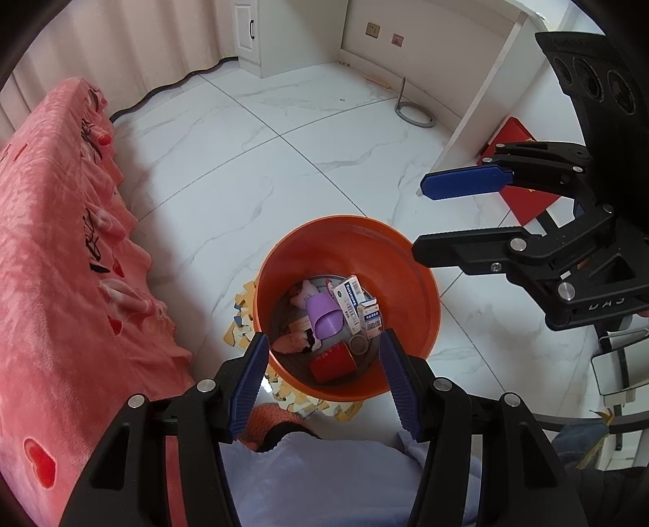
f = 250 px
What margin of depth does the red booklet at pixel (523, 198) have over the orange bucket at pixel (426, 300), in centimeters? Digits only.

42.1

what is distance of the tape roll at pixel (359, 344) to the camera
(in centimeters) Digits only.

50.8

Tell me whether pixel (366, 368) is closer to the camera than pixel (437, 232).

Yes

Less than 25 centimeters from the camera: is that where the red can at pixel (332, 362) is?

No

How much is the distance from the tape roll at pixel (359, 344) to the orange bucket at pixel (426, 300), in centimeters? Digits only.

23.1

Report the depth value at pixel (140, 170). (in centimeters) Digits only.

73.0

In three-dimensional space, how far apart are the red booklet at pixel (523, 198) and pixel (335, 307), in centimeters? Digits only.

91.5

Out of pixel (335, 307) and pixel (455, 180), which one is the farther away?

pixel (335, 307)

